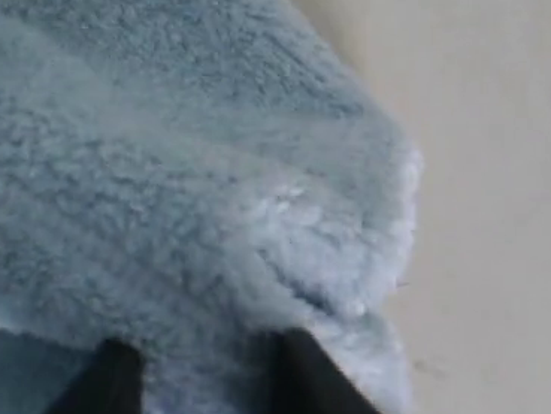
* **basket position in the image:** Not found.
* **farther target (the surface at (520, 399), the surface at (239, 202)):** The surface at (520, 399).
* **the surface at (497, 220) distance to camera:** 0.192 metres.
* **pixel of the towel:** (38, 117)
